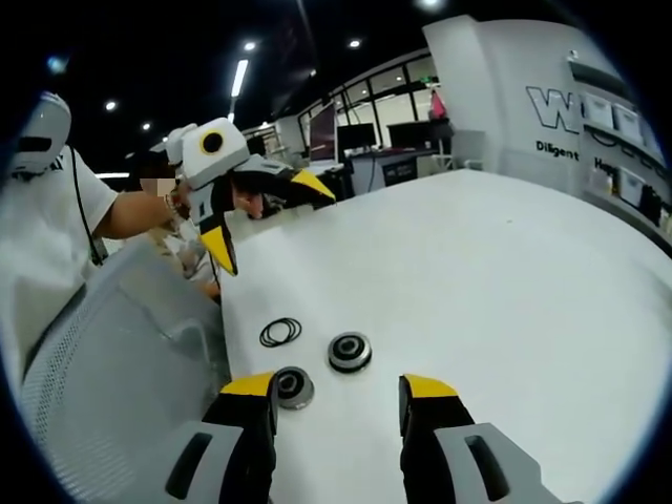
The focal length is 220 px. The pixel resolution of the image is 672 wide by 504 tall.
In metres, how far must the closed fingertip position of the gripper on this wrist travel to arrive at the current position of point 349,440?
0.079

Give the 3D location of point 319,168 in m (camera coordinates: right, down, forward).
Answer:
(-0.072, -0.375, 0.779)

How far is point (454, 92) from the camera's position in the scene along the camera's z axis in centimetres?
158.4

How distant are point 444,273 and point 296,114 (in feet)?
20.355

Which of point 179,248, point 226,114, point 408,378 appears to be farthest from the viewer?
point 226,114

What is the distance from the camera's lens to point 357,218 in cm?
54.4

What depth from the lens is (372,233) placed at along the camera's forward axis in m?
0.454

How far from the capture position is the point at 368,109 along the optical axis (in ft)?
11.887

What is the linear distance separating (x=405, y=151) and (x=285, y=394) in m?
2.430

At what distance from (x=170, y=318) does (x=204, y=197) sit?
0.172 m

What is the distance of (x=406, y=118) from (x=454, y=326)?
4.050m

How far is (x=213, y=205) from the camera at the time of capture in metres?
0.196

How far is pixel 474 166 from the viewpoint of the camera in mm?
1704

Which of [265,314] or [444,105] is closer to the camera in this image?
[265,314]

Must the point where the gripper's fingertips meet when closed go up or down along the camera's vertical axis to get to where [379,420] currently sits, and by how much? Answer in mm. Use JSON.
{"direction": "down", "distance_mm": 64}

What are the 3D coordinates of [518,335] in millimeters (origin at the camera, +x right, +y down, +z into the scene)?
(194, 73, 174)

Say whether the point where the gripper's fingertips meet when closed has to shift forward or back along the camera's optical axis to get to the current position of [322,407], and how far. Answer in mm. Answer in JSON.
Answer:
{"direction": "forward", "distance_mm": 45}

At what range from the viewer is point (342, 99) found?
12.730 feet

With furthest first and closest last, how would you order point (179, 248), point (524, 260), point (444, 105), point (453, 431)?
1. point (444, 105)
2. point (179, 248)
3. point (524, 260)
4. point (453, 431)

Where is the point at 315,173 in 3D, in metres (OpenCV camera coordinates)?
(-0.078, -0.318, 0.702)

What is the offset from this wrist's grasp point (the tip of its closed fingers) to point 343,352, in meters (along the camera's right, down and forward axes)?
(0.001, 0.018, 0.075)

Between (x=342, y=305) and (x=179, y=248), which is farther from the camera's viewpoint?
(x=179, y=248)

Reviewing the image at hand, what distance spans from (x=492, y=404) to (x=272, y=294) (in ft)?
1.067

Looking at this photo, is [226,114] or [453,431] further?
[226,114]

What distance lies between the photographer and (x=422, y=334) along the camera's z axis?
21.8 centimetres

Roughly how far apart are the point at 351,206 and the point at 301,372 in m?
0.541

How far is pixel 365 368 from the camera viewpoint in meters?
0.200
